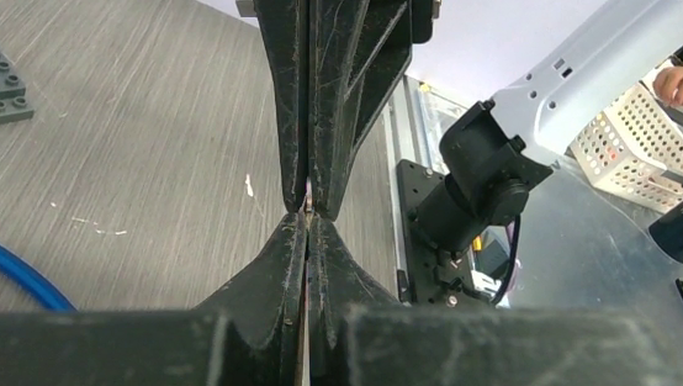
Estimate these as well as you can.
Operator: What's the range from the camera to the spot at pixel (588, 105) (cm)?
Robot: 42.2 cm.
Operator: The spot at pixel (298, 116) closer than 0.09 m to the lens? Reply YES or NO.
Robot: NO
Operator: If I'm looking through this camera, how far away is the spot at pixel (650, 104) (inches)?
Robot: 37.8 in, roughly.
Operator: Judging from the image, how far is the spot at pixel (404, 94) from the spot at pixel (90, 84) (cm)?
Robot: Roughly 42.4 cm.
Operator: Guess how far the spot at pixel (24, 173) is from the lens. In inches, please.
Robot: Approximately 14.9 in.
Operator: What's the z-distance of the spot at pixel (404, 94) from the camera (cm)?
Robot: Somewhere near 74.7 cm.
